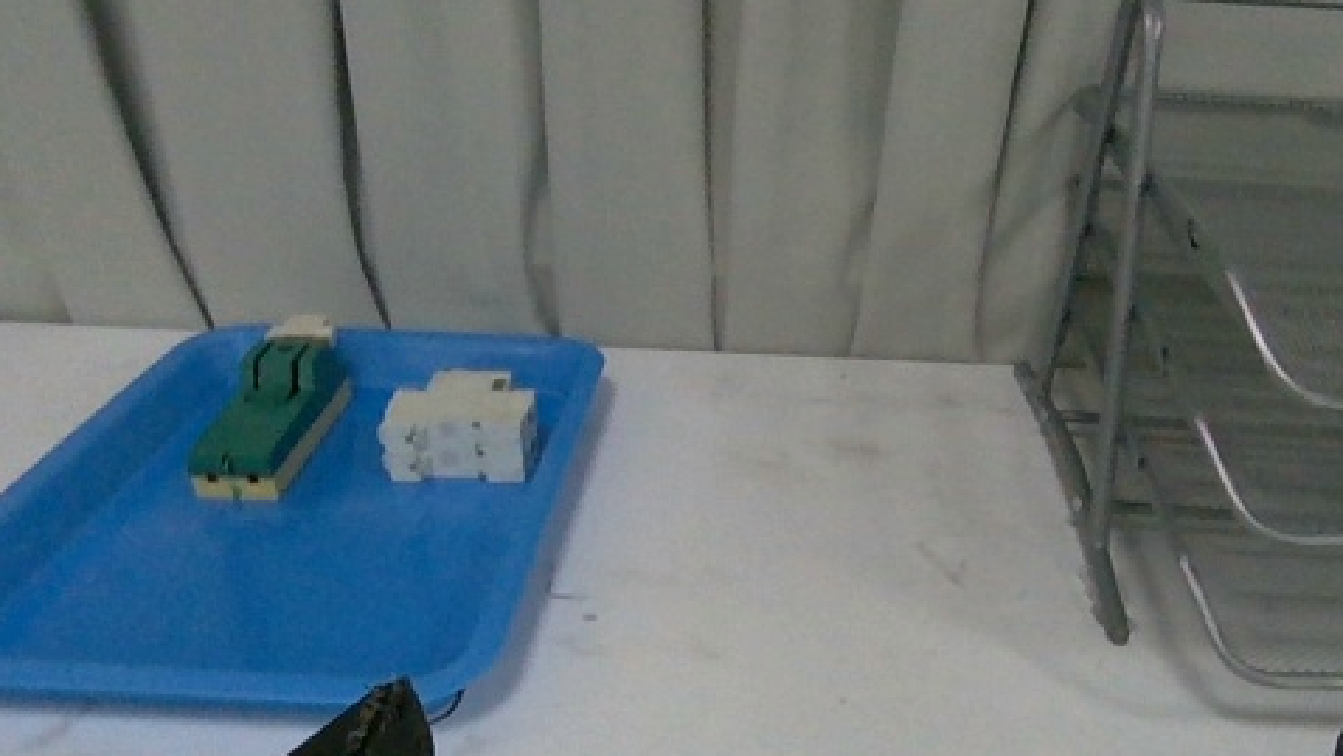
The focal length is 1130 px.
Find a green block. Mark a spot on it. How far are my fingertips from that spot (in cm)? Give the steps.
Where the fingertips would meet: pixel (859, 697), depth ≈ 10.2 cm
Green block: pixel (271, 411), depth ≈ 60.5 cm
Forward = object depth − fingertip depth = 60.5 − 10.2 = 50.3 cm
Right of the fingertips ≈ -27.4 cm
Down from the fingertips ≈ -4.8 cm
Straight-line distance = √(forward² + right² + down²) = √(50.3² + (-27.4)² + (-4.8)²) = 57.5 cm
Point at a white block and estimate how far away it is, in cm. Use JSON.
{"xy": [459, 434], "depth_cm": 58.9}
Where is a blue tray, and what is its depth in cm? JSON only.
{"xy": [116, 600], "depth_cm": 51.5}
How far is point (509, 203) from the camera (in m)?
0.679
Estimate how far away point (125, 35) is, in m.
0.648
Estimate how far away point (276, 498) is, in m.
0.583
